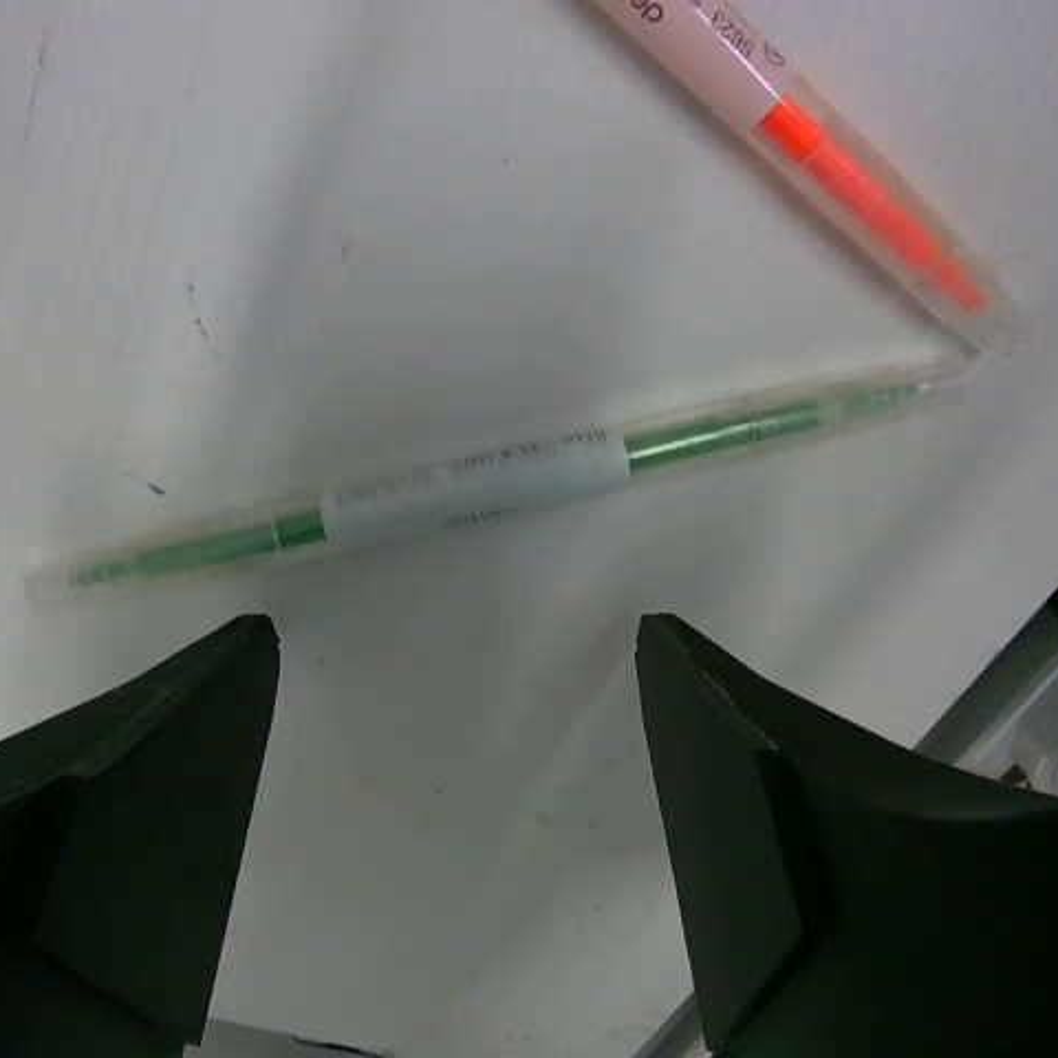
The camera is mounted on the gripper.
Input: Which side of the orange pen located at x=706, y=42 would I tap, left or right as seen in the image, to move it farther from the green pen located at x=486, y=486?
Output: left
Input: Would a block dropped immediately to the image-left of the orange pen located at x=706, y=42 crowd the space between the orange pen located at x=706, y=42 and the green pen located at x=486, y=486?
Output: yes
